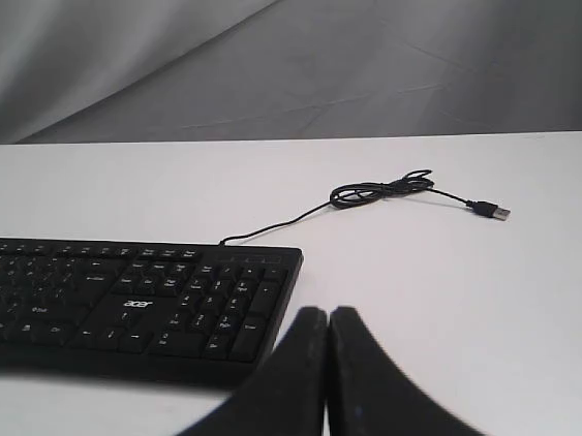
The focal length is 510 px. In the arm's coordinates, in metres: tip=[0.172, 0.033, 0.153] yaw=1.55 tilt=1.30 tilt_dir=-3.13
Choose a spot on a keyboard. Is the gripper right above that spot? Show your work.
Keyboard: at (136, 304)
Going straight down, the gripper lands: below the image
Gap right in the image: about -0.160 m
Gap up in the image: about 0.212 m
Image right, in the arm's axes = (cos(yaw), sin(yaw)) = (cos(1.55), sin(1.55)) = (0.021, 1.000)
Image up, in the arm's axes = (-sin(yaw), cos(yaw)) = (-1.000, 0.021)
Move = gap right * image right + gap up * image up = -0.160 * (0.021, 1.000) + 0.212 * (-1.000, 0.021) = (-0.215, -0.156) m
Target = tip + move = (0.172, 0.033) + (-0.215, -0.156) = (-0.043, -0.123) m
Length of the move = sqrt((-0.215)^2 + (-0.156)^2) = 0.266 m
Lined up (within 0.02 m)? 0.266 >= 0.02, so no
